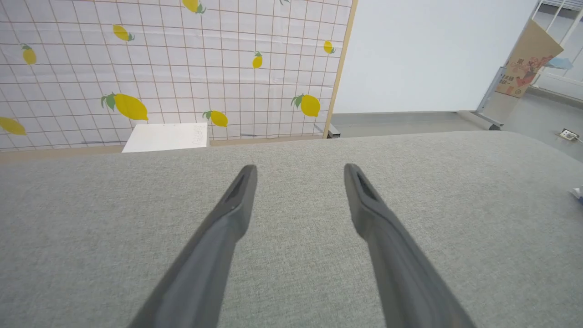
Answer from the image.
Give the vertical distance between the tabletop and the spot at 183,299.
Relative to the tabletop, the height of the spot at 183,299 is 3.9 inches.

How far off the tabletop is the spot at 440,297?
Relative to the tabletop, the height of the spot at 440,297 is 4.2 inches.

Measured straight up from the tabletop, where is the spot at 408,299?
Relative to the tabletop, the height of the spot at 408,299 is 4.1 inches.

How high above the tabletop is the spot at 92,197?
Measured up from the tabletop, the spot at 92,197 is at 0.0 inches.

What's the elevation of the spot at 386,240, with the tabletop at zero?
Measured up from the tabletop, the spot at 386,240 is at 4.1 inches.

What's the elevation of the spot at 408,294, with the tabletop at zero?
Relative to the tabletop, the height of the spot at 408,294 is 4.1 inches.

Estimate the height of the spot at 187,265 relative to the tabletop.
Measured up from the tabletop, the spot at 187,265 is at 3.9 inches.

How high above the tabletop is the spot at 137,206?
Relative to the tabletop, the height of the spot at 137,206 is 0.0 inches.

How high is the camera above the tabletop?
The lens's height over the tabletop is 6.3 inches.

